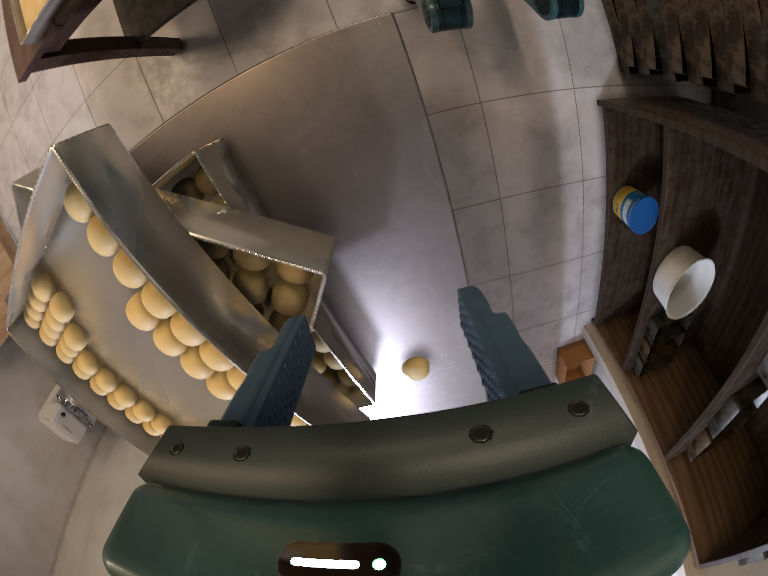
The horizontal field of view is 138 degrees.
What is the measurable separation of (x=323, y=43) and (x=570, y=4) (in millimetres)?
662

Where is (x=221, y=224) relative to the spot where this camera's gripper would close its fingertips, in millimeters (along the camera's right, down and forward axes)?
(-146, -73, 105)

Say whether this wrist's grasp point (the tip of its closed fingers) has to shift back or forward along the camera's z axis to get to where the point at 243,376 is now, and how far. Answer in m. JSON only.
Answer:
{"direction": "forward", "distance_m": 0.146}

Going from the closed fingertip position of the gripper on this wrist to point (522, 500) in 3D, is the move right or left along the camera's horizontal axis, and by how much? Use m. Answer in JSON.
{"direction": "right", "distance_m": 0.022}

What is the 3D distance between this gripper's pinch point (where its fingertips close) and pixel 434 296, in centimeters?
28.8

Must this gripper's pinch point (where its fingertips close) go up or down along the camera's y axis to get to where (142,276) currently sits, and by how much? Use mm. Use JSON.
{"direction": "up", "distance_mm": 26}

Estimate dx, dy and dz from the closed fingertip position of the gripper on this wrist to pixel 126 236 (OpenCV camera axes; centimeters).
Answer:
(-17.8, -5.1, 1.6)

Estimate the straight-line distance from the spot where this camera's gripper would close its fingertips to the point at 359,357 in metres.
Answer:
0.347

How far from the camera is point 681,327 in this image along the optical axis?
101.0cm

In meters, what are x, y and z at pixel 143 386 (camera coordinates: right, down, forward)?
(-0.372, 0.152, 0.378)

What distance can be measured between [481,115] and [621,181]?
27.21 inches

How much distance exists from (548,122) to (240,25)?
121.0 centimetres

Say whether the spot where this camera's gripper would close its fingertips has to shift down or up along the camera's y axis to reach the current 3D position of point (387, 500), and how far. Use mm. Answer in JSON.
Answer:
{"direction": "down", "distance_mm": 21}

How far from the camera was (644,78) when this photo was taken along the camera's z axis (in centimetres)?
81.0

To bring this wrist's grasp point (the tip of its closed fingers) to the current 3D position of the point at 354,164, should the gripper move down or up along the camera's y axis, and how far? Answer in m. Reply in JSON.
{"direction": "up", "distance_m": 0.149}

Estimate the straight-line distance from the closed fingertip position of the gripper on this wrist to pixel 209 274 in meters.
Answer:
0.169

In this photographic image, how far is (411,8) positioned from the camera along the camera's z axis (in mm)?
780

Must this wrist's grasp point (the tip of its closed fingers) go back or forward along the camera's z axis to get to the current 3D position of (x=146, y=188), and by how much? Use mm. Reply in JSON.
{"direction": "forward", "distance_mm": 42}

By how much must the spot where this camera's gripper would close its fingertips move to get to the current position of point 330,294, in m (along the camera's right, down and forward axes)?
(-0.073, -0.007, 0.280)

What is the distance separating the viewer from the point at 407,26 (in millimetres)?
823
